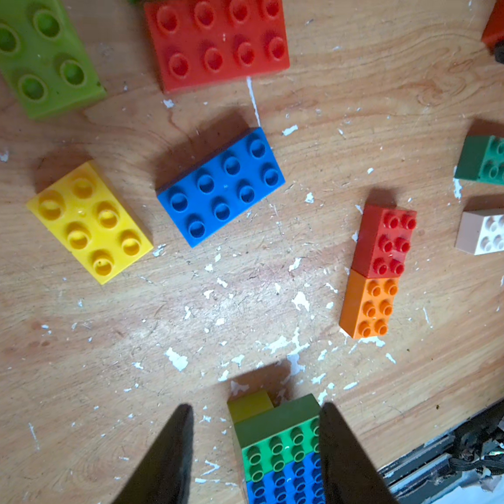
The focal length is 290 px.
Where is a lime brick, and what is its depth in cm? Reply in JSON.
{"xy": [36, 54], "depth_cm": 11.4}
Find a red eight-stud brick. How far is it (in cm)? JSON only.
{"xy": [218, 41], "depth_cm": 13.4}
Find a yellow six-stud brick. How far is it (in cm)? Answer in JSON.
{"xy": [89, 221], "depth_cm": 13.8}
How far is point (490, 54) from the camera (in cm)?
21.4
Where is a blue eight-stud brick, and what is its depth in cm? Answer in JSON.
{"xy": [222, 186], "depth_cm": 15.5}
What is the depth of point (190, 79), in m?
0.134
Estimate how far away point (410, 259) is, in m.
0.250
